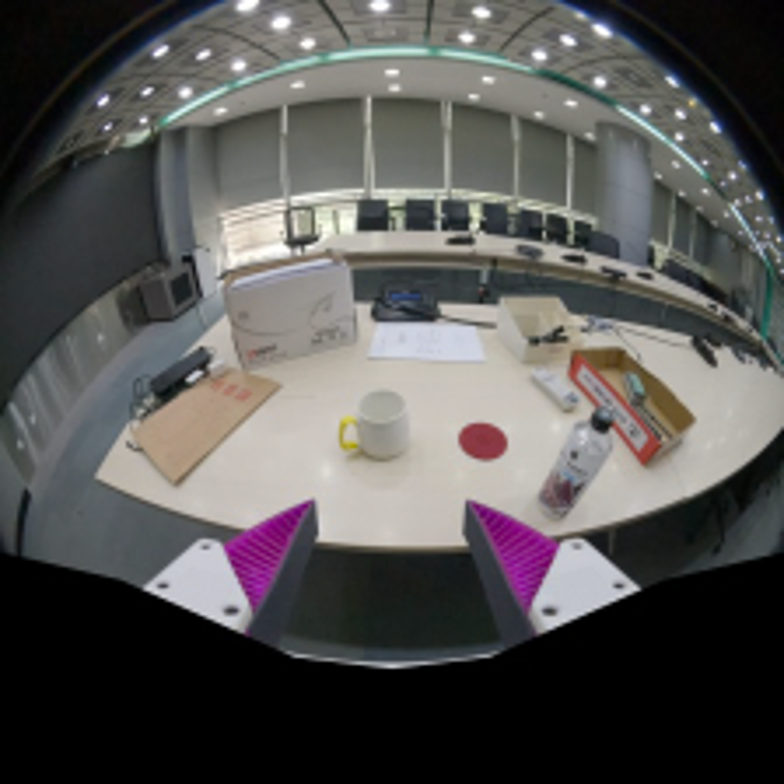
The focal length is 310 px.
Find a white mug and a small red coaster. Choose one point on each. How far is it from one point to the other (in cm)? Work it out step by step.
White mug: pixel (372, 425), depth: about 46.2 cm
Small red coaster: pixel (484, 442), depth: about 52.9 cm
Offset in the image plane: about 20.0 cm
Depth offset = 52.9 - 46.2 = 6.7 cm
Total distance = sqrt(offset in the image plane^2 + depth offset^2) = sqrt(20.0^2 + 6.7^2) = 21.1 cm
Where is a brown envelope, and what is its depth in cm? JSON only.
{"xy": [176, 435], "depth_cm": 53.2}
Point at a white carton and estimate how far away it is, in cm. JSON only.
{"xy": [306, 306], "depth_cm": 70.1}
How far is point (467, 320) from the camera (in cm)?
91.9
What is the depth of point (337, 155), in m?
3.796
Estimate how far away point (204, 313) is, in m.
3.215
